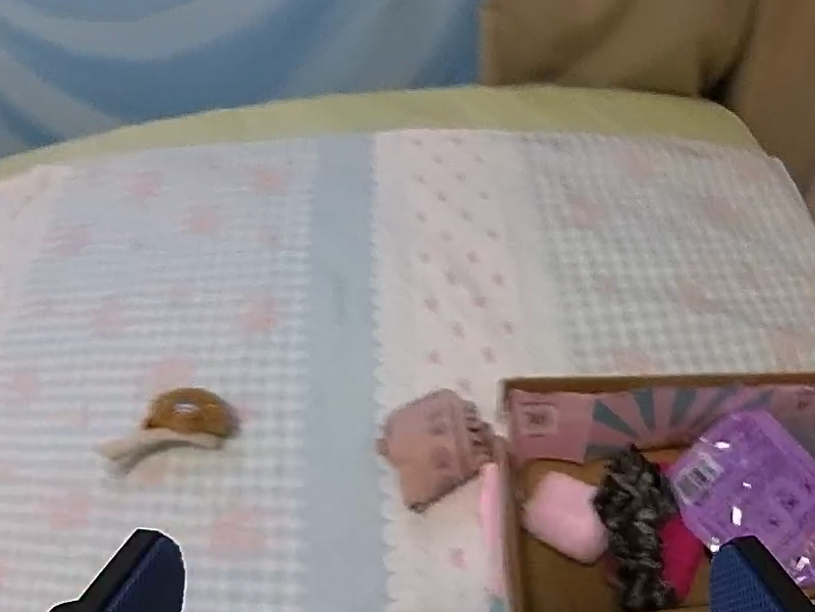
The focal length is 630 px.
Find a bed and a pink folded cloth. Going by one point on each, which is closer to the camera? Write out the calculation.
Bed: pixel (286, 308), depth ≈ 59.0 cm
Pink folded cloth: pixel (439, 446), depth ≈ 46.4 cm
Comparison: 46.4 < 59.0
Closer: pink folded cloth
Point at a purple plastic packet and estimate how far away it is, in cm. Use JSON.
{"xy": [780, 502], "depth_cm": 39.7}
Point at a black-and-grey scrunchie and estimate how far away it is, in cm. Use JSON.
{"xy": [638, 527], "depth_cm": 38.8}
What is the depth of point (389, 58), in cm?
97.9
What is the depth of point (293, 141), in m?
0.74
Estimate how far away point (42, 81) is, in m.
0.88
